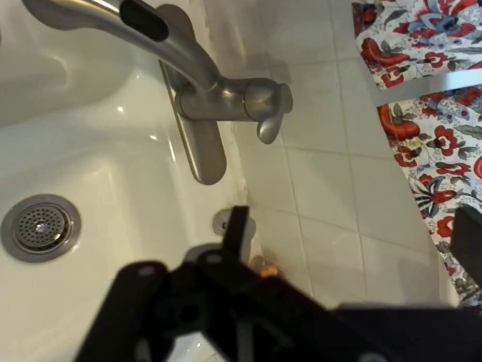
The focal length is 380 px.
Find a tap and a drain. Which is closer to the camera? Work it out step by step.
Tap: at (218, 98), depth ≈ 44.4 cm
Drain: at (41, 221), depth ≈ 63.0 cm
Depths: 44.4 < 63.0
Answer: tap
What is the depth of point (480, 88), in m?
0.258
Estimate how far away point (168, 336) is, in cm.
11.2
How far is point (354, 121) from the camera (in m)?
0.437
